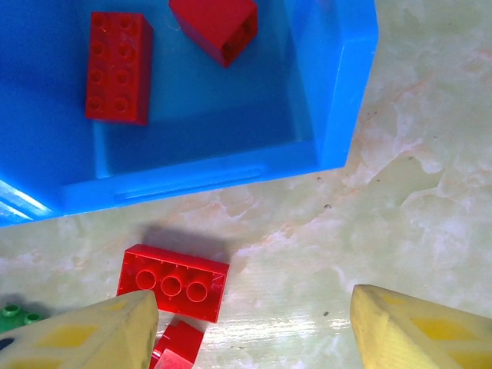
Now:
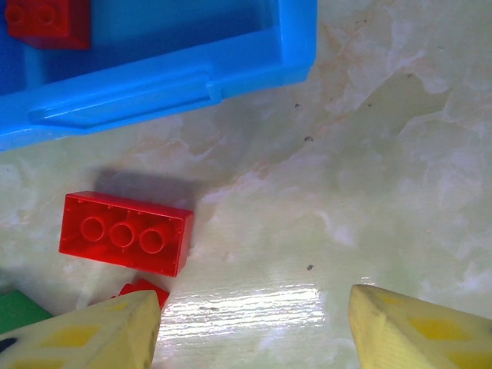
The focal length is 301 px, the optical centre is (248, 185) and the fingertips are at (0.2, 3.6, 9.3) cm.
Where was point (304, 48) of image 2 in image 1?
[338, 159]
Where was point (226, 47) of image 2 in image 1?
[275, 151]
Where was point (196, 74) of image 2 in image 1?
[250, 170]
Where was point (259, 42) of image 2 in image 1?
[300, 150]
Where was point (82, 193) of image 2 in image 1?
[138, 249]
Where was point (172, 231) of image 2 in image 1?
[211, 281]
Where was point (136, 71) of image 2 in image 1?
[203, 167]
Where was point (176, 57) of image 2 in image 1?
[235, 157]
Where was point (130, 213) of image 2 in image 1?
[178, 267]
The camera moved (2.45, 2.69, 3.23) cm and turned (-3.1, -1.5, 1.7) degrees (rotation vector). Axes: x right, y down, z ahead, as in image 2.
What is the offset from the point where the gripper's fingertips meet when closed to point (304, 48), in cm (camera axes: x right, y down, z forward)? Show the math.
In image 1: (338, 159)
Lens distortion: small
With the camera's turn undone = (338, 159) rotated by (3.1, 1.5, -1.7) degrees = (346, 139)
Shift in y = 139 - 48 = 91 px
Pixels from centre = 139 - 185 = -46 px
Depth = (focal length * move down - pixels from centre * move ahead) / shift = (301 * 2.69 - (-46) * 3.23) / 91 = (809.69 - (-148.58)) / 91 = 958.27 / 91 = 10.5 cm
Right of the camera = (x - centre x) * depth / focal length = (304 - 248) * 10.5 / 301 = 2.0 cm
Down from the camera = (y - centre y) * depth / focal length = (48 - 185) * 10.5 / 301 = -4.8 cm
Offset = (right, down, depth) - fingertips = (2.0, -4.8, 10.5) - (0.2, 3.6, 9.3) = (1.8, -8.4, 1.2) cm
Between the fingers? no
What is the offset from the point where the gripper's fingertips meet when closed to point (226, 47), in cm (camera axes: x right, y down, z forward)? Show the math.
In image 1: (275, 151)
Lens distortion: small
With the camera's turn undone = (275, 151) rotated by (3.1, 1.5, -1.7) degrees = (282, 133)
Shift in y = 133 - 47 = 86 px
Pixels from centre = 133 - 185 = -52 px
Depth = (focal length * move down - pixels from centre * move ahead) / shift = (301 * 2.69 - (-52) * 3.23) / 86 = (809.69 - (-167.96)) / 86 = 977.65 / 86 = 11.4 cm
Right of the camera = (x - centre x) * depth / focal length = (226 - 248) * 11.4 / 301 = -0.8 cm
Down from the camera = (y - centre y) * depth / focal length = (47 - 185) * 11.4 / 301 = -5.2 cm
Offset = (right, down, depth) - fingertips = (-0.8, -5.2, 11.4) - (0.2, 3.6, 9.3) = (-1.0, -8.8, 2.1) cm
Between the fingers? no
